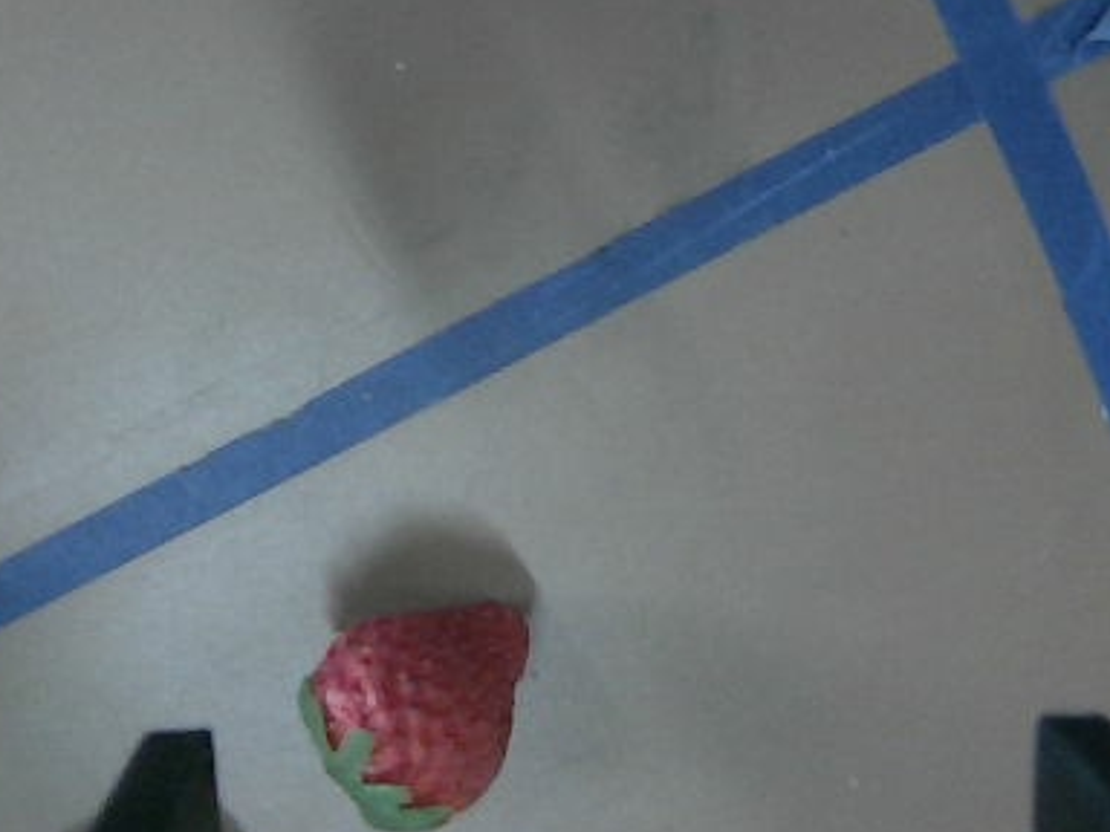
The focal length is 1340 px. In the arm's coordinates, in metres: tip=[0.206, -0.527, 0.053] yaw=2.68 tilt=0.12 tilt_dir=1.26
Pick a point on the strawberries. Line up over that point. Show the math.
Strawberries: pixel (417, 709)
Spot straight below the gripper: (588, 553)
Offset right in the picture ≈ -0.026 m
Offset up in the picture ≈ -0.011 m
Picture right, in the arm's axes = (cos(yaw), sin(yaw)) = (cos(2.68), sin(2.68)) = (-0.895, 0.445)
Picture up, in the arm's axes = (-sin(yaw), cos(yaw)) = (-0.445, -0.895)
Move = offset right × picture right + offset up × picture up = -0.026 × (-0.895, 0.445) + (-0.011) × (-0.445, -0.895) = (0.028, -0.002) m
New position = tip + move = (0.206, -0.527) + (0.028, -0.002) = (0.234, -0.529) m
Length of the move = √(0.028² + (-0.002)²) = 0.028 m
Lined up to begin with (within 0.02 m)? 0.028 ≥ 0.02, so no
